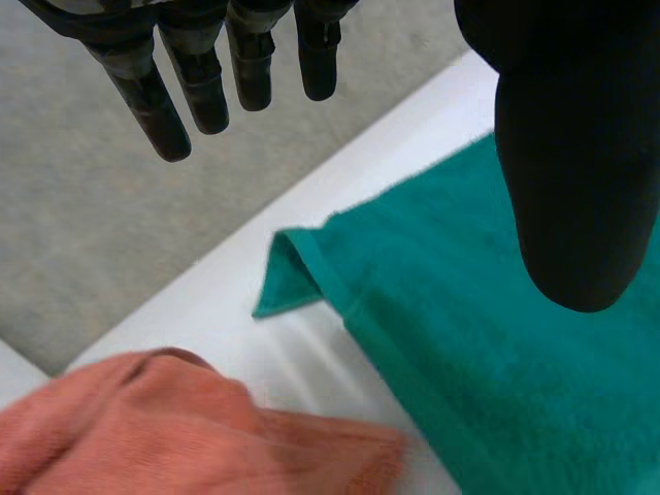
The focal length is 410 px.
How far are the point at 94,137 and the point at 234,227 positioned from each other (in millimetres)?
225

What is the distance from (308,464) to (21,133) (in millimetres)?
555

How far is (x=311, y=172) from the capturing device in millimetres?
665

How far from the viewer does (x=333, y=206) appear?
1.561 ft

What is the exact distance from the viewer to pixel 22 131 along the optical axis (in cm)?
50.3

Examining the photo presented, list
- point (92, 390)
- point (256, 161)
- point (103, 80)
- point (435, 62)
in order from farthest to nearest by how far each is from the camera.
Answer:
point (435, 62)
point (256, 161)
point (103, 80)
point (92, 390)

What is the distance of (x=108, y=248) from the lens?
1.878 ft

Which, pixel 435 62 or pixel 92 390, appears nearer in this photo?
pixel 92 390

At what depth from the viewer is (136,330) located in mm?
522

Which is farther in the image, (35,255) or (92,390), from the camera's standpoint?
(35,255)

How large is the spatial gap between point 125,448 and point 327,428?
9.1cm

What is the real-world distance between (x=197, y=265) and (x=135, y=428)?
1.456 ft

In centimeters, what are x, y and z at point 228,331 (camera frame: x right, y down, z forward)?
(-9.3, 7.3, 36.9)

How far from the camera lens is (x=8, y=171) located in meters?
0.506

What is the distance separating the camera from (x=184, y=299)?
0.513 meters

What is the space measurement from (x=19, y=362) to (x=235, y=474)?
0.531 meters

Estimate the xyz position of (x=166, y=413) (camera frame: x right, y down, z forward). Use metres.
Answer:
(-0.079, 0.078, 0.194)

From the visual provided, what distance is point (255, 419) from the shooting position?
0.723ft

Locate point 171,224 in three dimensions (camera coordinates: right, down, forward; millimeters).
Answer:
(-237, -40, 600)

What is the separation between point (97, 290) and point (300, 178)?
13.65 inches

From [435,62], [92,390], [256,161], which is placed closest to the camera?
[92,390]

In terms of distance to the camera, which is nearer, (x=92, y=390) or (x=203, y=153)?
(x=92, y=390)

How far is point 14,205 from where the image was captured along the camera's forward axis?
0.517m
